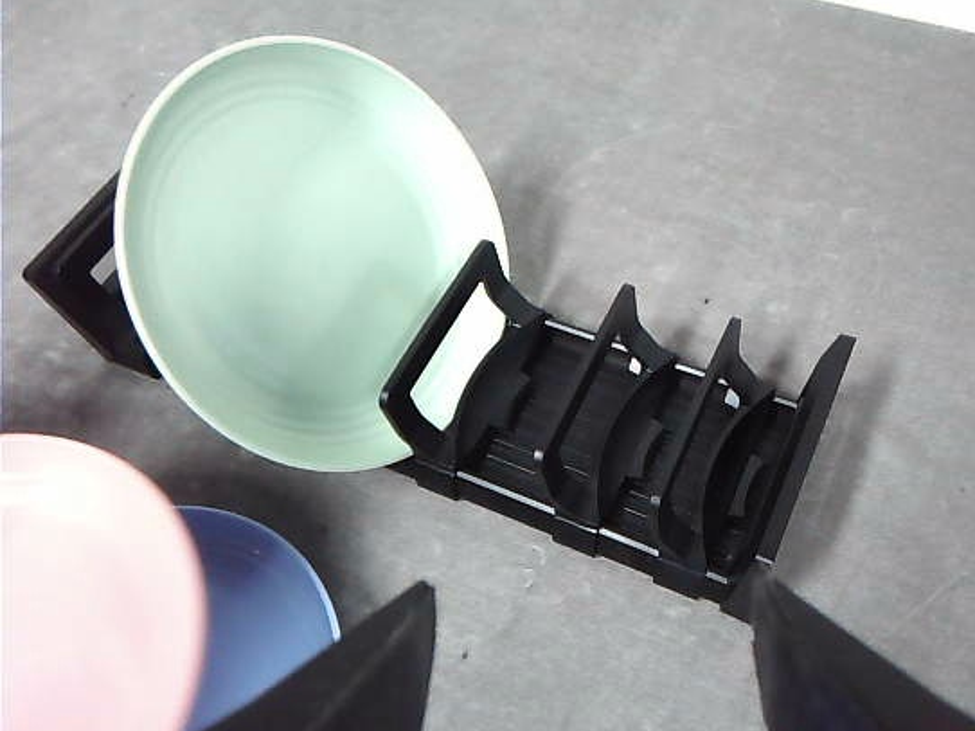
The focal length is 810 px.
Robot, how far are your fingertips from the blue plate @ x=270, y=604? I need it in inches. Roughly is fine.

12

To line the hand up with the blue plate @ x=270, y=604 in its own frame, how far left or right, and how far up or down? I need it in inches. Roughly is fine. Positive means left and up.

+6, -6

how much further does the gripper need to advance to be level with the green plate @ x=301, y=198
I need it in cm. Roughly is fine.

30

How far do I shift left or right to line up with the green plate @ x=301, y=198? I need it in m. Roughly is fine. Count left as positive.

+0.14

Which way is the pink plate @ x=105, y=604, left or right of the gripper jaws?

left

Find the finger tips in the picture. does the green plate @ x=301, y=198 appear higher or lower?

higher

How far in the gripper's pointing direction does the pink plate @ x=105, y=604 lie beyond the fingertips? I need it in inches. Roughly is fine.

7

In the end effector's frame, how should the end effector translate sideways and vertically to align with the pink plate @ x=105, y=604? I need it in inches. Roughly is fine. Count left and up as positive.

+8, -5

